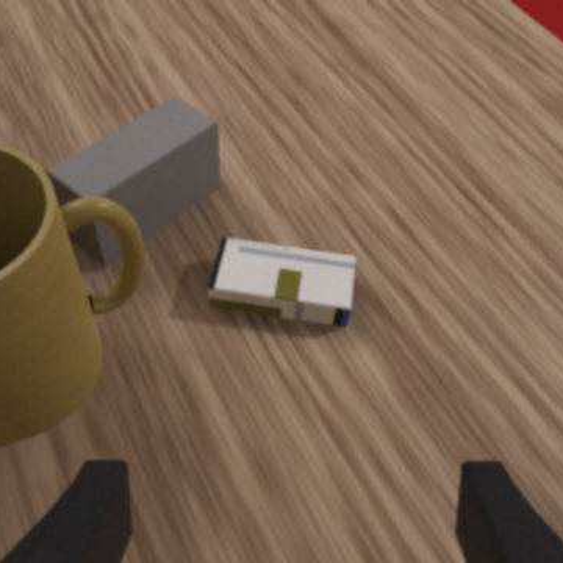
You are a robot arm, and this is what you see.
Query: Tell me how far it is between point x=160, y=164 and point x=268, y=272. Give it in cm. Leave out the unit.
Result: 8
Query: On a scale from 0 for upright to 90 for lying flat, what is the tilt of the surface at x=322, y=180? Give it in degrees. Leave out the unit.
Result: 90
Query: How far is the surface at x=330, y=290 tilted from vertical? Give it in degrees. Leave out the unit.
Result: 90
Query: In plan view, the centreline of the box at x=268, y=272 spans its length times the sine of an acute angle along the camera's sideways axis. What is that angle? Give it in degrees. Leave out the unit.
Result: 85
